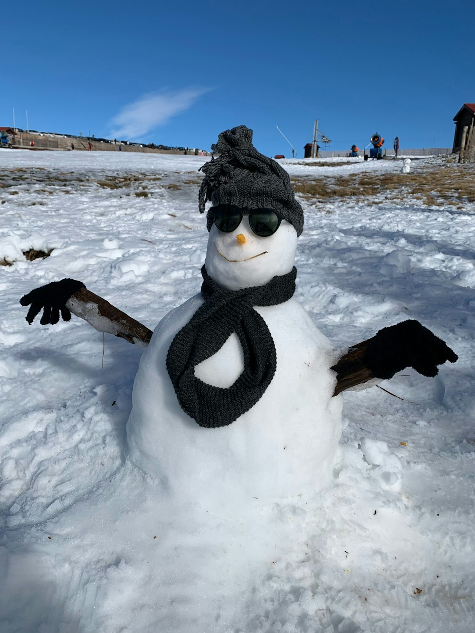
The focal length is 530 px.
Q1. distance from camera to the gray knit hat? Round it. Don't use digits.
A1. One hundred eleven centimetres.

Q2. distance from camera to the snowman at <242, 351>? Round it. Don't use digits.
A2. One hundred six centimetres.

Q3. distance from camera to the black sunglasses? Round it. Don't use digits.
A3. One hundred eight centimetres.

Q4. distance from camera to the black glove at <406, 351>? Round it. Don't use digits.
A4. One hundred centimetres.

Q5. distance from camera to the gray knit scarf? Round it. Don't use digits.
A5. One hundred five centimetres.

